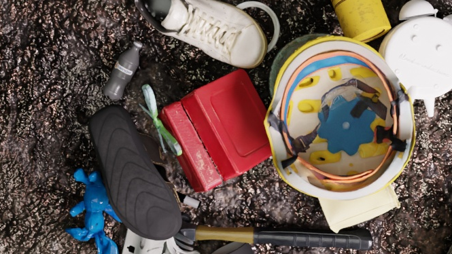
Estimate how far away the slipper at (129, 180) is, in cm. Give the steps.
Edges: (94, 114), (166, 239)
Real span parallel to the image plane: about 24.9 cm
Apparent span = sqrt((166 - 94)^2 + (239 - 114)^2) = 144 px
Focal length: about 620 px
Depth = focal length * real span / apparent span = 620 * 24.9 / 144 = 107.2 cm
